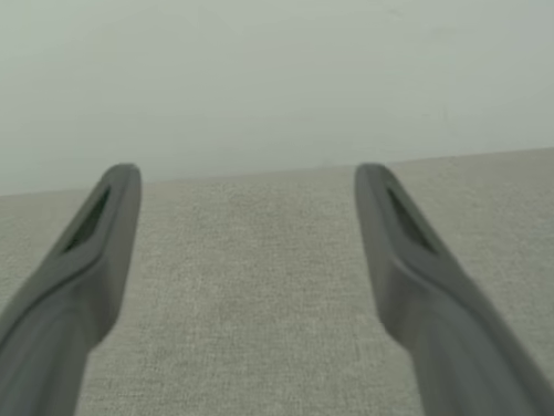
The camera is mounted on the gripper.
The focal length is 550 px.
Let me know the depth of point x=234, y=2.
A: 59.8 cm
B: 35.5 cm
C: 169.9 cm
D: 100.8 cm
A: 59.8 cm
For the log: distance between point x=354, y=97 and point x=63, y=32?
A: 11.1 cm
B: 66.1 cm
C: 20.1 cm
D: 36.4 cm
D: 36.4 cm
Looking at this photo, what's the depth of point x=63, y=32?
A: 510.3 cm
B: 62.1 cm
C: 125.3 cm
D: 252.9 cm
B: 62.1 cm
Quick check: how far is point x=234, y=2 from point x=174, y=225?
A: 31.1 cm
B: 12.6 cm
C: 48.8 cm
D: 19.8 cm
A: 31.1 cm
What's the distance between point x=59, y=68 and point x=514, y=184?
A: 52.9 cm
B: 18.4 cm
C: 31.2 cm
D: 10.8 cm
A: 52.9 cm
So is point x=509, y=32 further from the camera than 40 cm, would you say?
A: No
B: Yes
B: Yes
